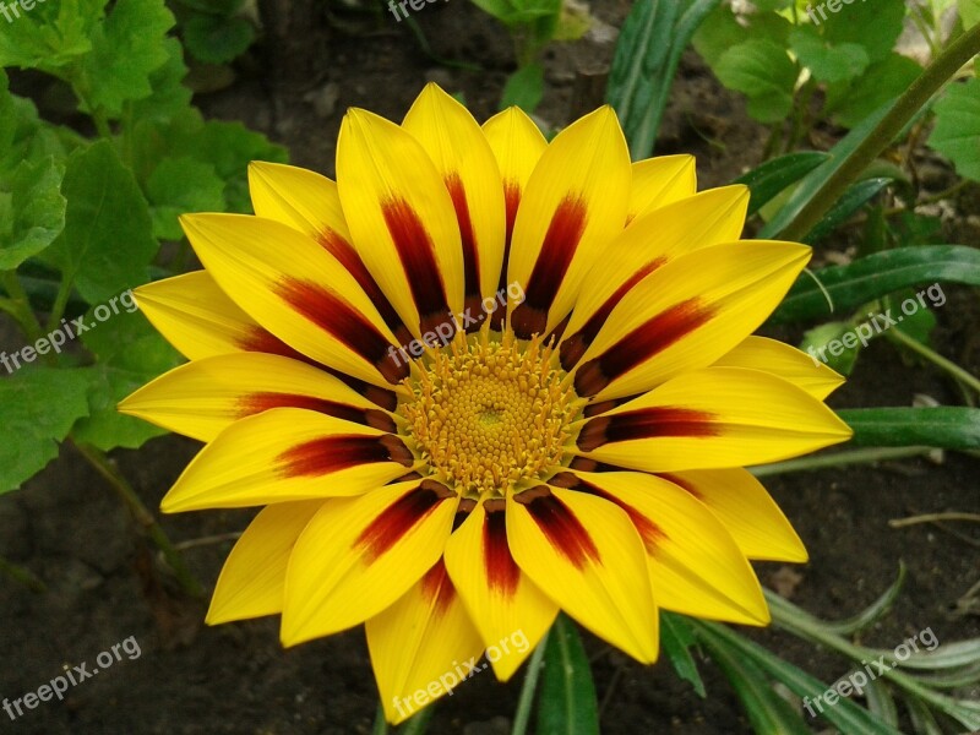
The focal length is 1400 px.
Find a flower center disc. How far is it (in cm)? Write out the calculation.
Pixel: (490, 414)
Opposite edges: (407, 420), (576, 407)
Size in pixels = sqrt((576 - 407)**2 + (420 - 407)**2) = 169 px
Real size ~ 2.2 cm
Depth = focal length * real size / size in pixels = 1400 * 2.2 / 169 = 18.2 cm
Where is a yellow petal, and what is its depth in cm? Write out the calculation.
Pixel: (246, 395)
Opposite edges: (119, 404), (386, 412)
Size in pixels = sqrt((386 - 119)**2 + (412 - 404)**2) = 267 px
Real size ~ 2.9 cm
Depth = focal length * real size / size in pixels = 1400 * 2.9 / 267 = 15.2 cm
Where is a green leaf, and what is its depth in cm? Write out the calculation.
Pixel: (880, 279)
Opposite edges: (769, 319), (978, 257)
Size in pixels = sqrt((978 - 769)**2 + (319 - 257)**2) = 218 px
Real size ~ 3.1 cm
Depth = focal length * real size / size in pixels = 1400 * 3.1 / 218 = 19.9 cm
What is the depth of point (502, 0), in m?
0.23
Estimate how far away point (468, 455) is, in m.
0.17
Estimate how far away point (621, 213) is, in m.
0.16
